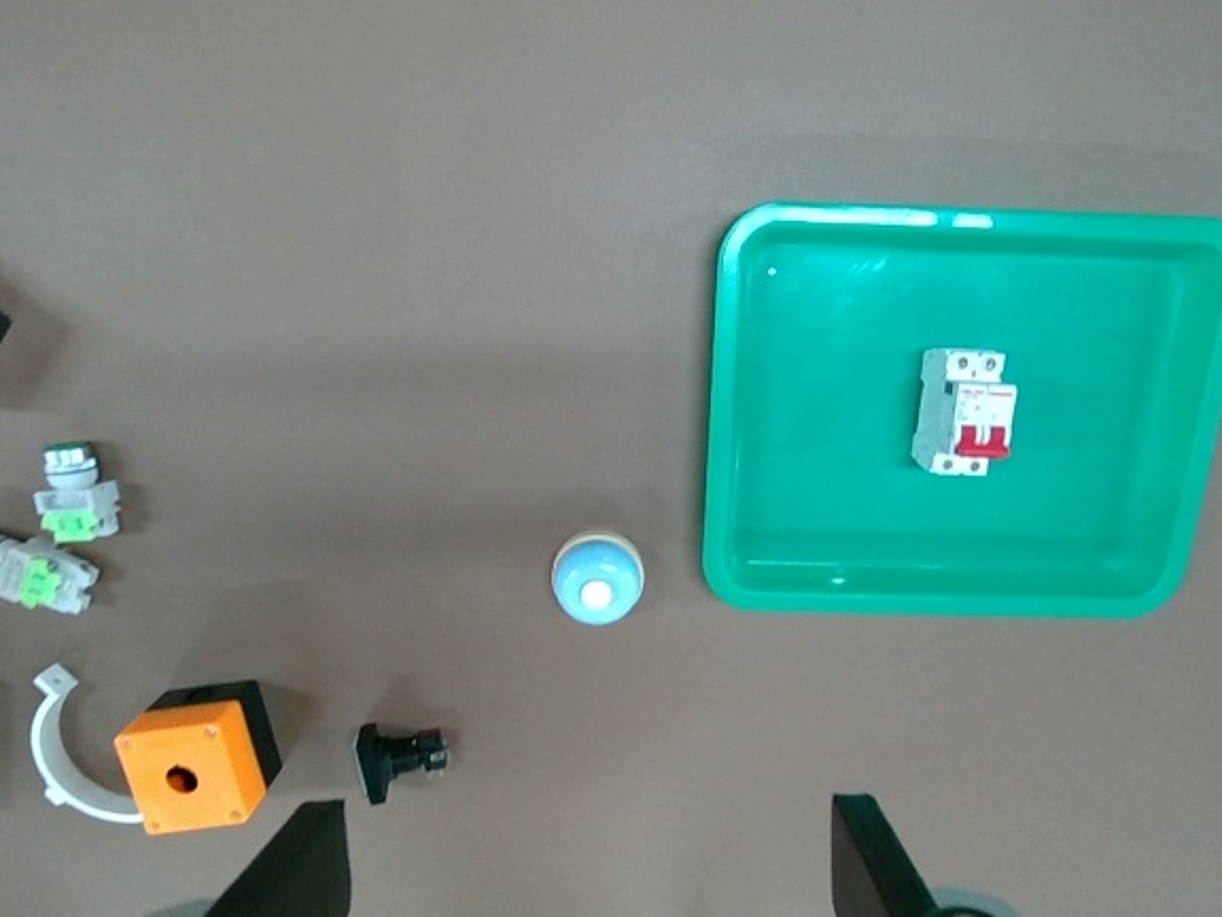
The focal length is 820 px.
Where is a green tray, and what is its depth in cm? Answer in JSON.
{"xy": [1112, 313], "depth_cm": 54.1}
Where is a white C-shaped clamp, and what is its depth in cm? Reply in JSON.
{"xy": [71, 786], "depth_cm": 61.1}
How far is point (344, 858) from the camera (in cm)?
14.7
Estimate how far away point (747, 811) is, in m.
0.644
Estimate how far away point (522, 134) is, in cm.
50.5
